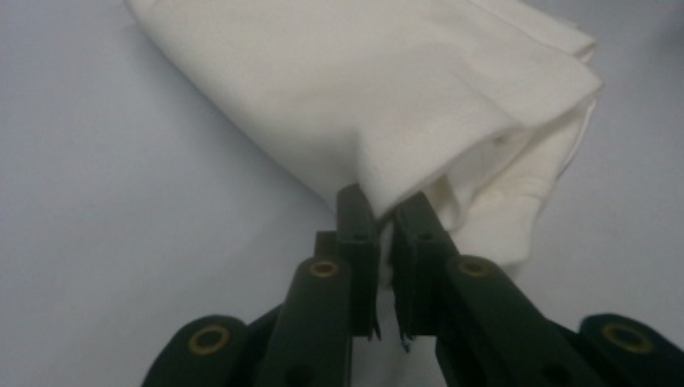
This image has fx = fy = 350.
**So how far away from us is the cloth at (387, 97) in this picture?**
4.2 inches

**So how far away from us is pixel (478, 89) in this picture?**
4.3 inches

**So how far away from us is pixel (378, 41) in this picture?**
5.4 inches

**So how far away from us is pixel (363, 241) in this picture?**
2.9 inches

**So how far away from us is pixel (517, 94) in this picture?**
4.3 inches

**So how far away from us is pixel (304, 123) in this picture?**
4.1 inches

